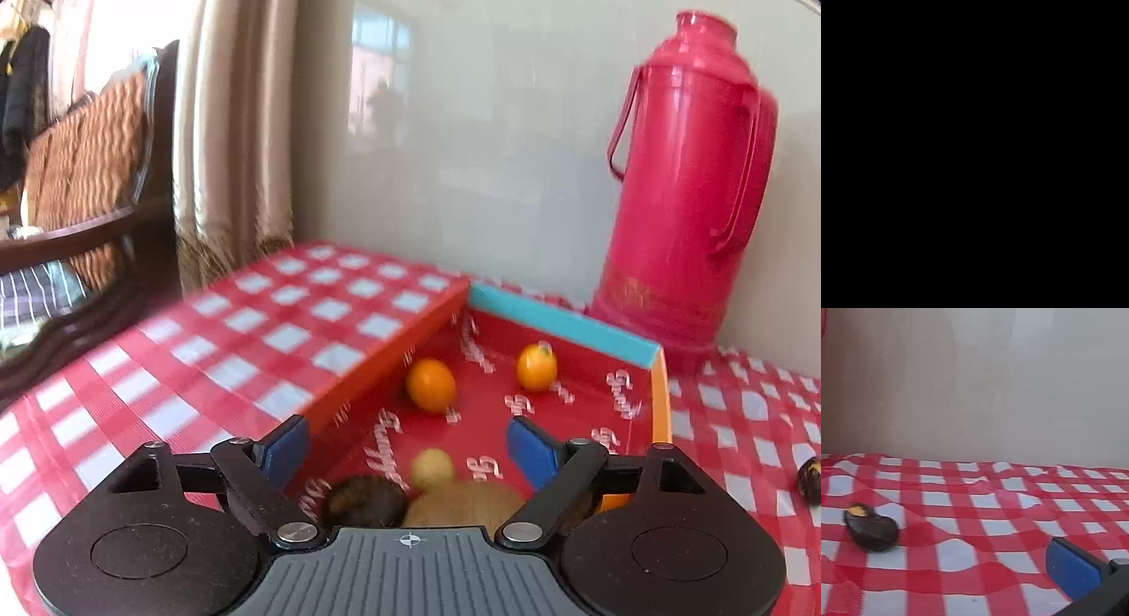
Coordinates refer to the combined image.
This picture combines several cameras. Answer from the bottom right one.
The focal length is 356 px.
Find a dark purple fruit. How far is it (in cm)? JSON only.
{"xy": [873, 528], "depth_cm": 27.3}
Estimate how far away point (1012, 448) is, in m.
0.57
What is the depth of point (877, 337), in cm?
50.6
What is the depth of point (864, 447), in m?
0.55
